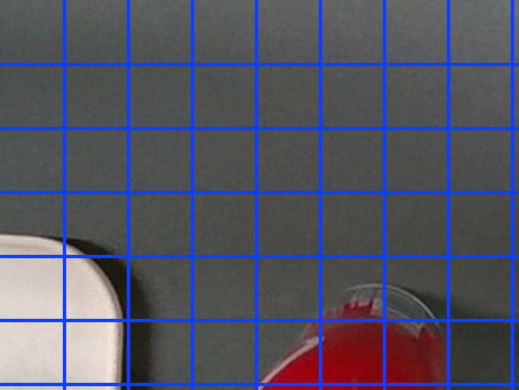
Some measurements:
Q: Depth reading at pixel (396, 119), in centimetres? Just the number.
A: 28.3
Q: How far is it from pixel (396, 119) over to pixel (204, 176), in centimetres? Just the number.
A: 7.6
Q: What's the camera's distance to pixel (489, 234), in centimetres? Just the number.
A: 27.8
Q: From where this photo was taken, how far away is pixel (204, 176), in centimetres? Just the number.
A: 29.9
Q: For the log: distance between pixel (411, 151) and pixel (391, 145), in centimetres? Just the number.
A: 0.8
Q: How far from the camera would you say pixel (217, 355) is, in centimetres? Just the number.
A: 30.0
